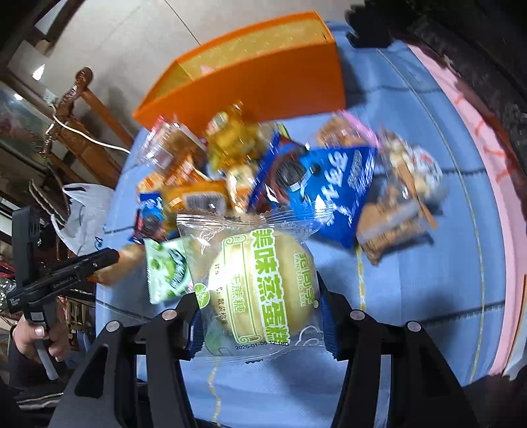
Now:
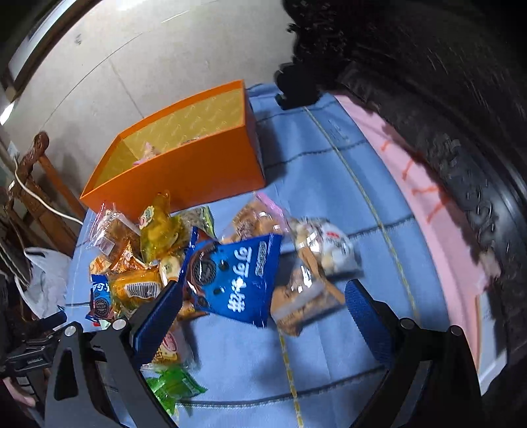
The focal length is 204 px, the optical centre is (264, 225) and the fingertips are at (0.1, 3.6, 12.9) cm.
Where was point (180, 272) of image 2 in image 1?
[254, 181]
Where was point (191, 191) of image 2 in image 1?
[263, 106]
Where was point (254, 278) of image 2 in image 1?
[347, 188]
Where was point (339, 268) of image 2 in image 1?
[431, 195]
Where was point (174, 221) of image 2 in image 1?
[250, 131]
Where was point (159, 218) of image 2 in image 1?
[233, 123]
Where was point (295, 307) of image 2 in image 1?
[389, 226]
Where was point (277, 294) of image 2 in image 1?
[370, 210]
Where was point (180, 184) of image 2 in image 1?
[251, 99]
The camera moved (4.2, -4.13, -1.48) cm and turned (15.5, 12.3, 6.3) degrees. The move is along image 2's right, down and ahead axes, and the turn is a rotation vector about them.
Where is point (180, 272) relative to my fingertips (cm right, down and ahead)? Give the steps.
Same point in image 1: (254, 181)
Lens distortion: too large to triangulate
Depth ~ 21.3 cm
Right of the camera ~ -9.4 cm
Down from the camera ~ 5.3 cm
From the fingertips = (right, down, depth) - fingertips = (-9.4, 5.3, 21.3) - (0.1, 3.6, 12.9) = (-9.5, 1.7, 8.4) cm
Would the fingertips close on that exact spot? no
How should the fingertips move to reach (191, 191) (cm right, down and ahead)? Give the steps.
Same point in image 1: (263, 106)
Lens distortion: too large to triangulate
Depth ~ 29.9 cm
Right of the camera ~ -11.3 cm
Down from the camera ~ -5.3 cm
From the fingertips = (right, down, depth) - fingertips = (-11.3, -5.3, 29.9) - (0.1, 3.6, 12.9) = (-11.4, -8.9, 17.0) cm
Would the fingertips close on that exact spot? no
